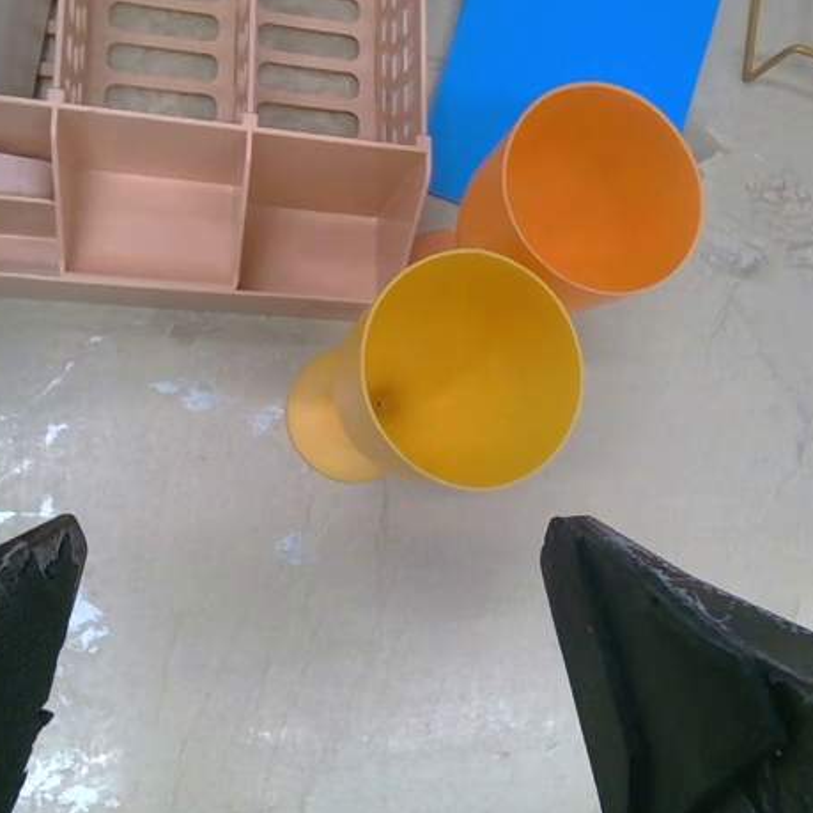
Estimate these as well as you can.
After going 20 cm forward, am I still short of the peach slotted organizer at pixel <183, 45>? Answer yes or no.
Yes.
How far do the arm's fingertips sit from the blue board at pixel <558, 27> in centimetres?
42.7 cm.
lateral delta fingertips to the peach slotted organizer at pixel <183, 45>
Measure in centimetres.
9.4 cm left.
